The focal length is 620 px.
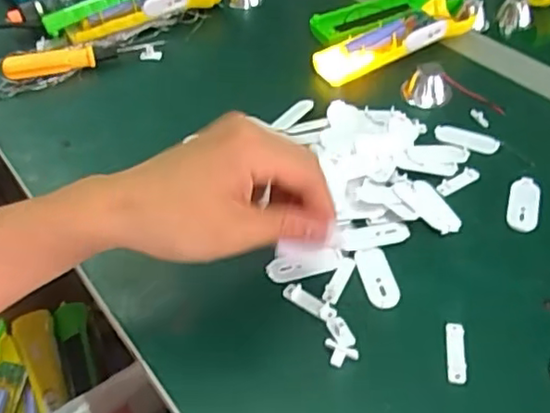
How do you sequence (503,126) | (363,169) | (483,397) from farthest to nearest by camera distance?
(503,126)
(363,169)
(483,397)

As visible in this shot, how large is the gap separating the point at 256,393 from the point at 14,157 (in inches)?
12.24

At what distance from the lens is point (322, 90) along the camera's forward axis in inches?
23.40

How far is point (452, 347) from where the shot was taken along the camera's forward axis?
14.36 inches

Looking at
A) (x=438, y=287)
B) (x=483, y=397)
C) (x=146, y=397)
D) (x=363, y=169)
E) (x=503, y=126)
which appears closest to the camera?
(x=483, y=397)

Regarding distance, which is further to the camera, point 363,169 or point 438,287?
point 363,169

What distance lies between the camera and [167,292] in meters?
0.410

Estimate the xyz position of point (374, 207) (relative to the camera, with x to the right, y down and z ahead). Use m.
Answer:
(0.070, 0.001, 0.437)

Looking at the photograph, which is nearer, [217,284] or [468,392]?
[468,392]

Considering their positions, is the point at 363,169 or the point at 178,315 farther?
the point at 363,169

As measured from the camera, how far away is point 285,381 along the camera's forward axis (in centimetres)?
36.3

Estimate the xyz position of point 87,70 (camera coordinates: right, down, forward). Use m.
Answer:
(-0.182, -0.132, 0.599)

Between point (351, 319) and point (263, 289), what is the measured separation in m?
0.061

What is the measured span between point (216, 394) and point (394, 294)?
12.5cm

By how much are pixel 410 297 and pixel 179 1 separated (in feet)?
1.339

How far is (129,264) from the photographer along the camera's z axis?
0.423 m

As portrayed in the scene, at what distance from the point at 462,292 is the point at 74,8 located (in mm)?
465

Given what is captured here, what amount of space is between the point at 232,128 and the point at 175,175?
3.9 cm

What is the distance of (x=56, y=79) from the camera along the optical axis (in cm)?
59.4

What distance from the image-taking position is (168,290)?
1.350 feet

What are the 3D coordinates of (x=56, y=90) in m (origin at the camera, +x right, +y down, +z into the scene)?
(-0.207, -0.111, 0.586)

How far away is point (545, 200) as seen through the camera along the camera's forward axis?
17.61 inches

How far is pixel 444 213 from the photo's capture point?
0.439 meters
